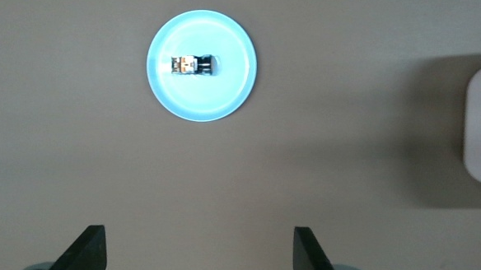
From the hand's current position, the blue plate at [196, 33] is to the left.
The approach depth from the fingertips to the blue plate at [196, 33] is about 39.4 centimeters.
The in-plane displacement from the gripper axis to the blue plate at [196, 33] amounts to 3.0 centimeters to the left and 18.2 centimeters up.
